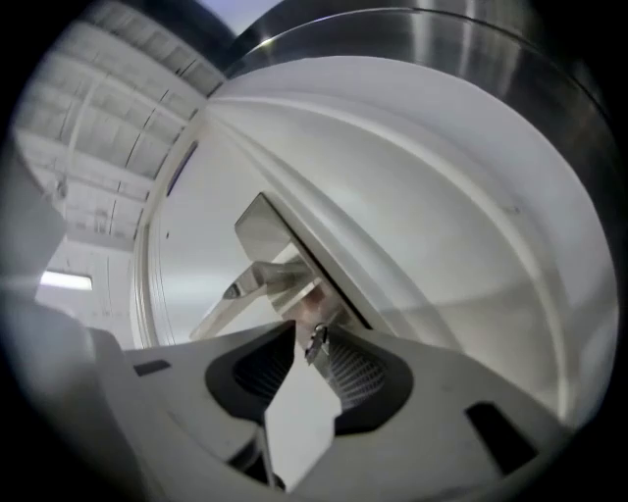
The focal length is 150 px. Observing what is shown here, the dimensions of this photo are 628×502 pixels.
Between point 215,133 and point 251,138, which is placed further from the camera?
point 215,133

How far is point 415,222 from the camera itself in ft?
0.278

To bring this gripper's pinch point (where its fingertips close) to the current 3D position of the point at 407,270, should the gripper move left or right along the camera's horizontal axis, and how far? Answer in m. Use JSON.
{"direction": "right", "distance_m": 0.071}

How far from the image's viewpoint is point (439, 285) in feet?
0.254

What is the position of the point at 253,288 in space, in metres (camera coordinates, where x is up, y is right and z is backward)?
(-0.035, -0.051, -0.121)

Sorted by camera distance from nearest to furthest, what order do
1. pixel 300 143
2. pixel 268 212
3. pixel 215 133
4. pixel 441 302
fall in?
pixel 441 302 → pixel 300 143 → pixel 268 212 → pixel 215 133

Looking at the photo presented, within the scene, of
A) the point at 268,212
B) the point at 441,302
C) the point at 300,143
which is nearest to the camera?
the point at 441,302

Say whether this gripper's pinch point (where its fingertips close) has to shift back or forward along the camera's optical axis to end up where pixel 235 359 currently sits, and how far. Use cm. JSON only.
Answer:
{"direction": "back", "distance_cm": 5.8}

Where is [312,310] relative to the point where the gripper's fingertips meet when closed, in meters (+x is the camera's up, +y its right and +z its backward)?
(-0.008, 0.007, -0.032)

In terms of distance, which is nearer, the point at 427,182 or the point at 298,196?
the point at 427,182

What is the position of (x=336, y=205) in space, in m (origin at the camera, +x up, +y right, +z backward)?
(0.036, 0.019, -0.119)

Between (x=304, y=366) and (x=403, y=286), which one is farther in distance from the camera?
(x=304, y=366)

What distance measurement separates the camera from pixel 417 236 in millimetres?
85

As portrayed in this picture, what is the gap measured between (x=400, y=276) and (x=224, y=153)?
436mm

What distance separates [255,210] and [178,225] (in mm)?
368

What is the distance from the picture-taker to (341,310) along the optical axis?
0.128m

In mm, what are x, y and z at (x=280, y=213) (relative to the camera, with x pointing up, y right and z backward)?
(46, -42, -187)

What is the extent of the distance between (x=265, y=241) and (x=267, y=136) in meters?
0.144

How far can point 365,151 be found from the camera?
10.1 cm

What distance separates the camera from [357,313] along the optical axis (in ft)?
0.412

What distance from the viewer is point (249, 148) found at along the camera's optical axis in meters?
0.192

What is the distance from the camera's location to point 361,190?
0.105m

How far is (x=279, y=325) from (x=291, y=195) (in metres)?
0.119

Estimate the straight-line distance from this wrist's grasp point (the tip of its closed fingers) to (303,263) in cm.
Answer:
5.7

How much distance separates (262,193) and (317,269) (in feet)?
0.470

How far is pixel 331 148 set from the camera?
117mm

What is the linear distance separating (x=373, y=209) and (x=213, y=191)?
0.339 meters
